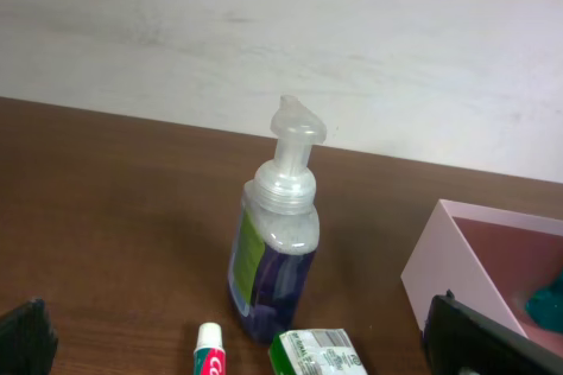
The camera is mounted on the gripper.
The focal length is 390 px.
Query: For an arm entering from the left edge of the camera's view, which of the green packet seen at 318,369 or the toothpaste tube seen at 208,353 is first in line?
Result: The toothpaste tube.
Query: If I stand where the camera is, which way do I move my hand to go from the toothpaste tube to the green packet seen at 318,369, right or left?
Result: Right.
